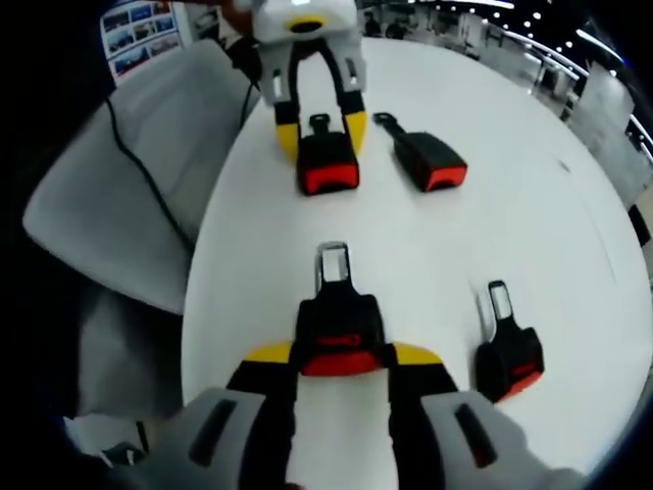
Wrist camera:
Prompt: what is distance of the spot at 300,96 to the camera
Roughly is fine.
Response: around 32 cm

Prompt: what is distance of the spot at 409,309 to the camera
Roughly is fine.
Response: around 14 cm

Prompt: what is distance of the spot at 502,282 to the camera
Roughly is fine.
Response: around 14 cm

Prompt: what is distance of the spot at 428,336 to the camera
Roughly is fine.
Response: around 13 cm

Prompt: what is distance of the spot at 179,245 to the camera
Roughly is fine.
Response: around 18 cm

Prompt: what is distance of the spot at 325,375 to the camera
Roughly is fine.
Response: around 11 cm

